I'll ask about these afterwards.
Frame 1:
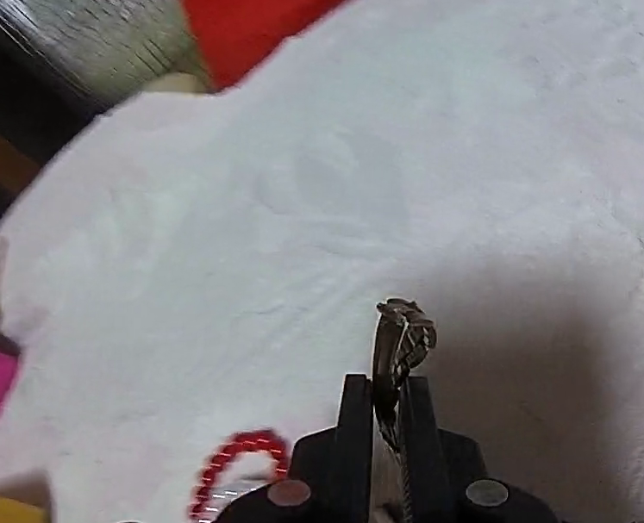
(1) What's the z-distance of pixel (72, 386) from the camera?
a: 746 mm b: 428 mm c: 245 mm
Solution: b
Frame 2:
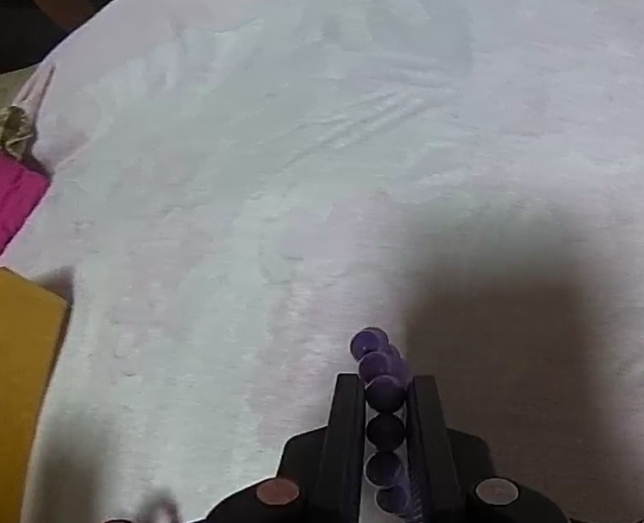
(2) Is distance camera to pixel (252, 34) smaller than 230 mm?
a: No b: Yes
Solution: a
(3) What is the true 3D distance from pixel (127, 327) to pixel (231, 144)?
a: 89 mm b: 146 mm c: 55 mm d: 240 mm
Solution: b
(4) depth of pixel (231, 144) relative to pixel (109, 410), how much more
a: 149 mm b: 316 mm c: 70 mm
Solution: c
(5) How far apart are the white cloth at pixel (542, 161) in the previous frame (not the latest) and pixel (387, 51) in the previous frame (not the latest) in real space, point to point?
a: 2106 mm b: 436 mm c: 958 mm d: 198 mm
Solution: d
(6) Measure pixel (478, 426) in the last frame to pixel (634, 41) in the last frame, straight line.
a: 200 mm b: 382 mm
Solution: a
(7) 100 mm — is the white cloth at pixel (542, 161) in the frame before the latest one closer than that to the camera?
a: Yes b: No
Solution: b
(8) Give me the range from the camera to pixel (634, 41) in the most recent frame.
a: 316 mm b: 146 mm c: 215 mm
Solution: c
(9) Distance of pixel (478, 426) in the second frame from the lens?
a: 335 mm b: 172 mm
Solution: b
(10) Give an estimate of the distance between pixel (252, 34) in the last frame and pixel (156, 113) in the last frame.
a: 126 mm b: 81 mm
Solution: a
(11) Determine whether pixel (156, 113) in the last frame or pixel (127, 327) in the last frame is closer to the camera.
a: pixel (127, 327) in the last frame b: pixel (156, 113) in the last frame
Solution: a
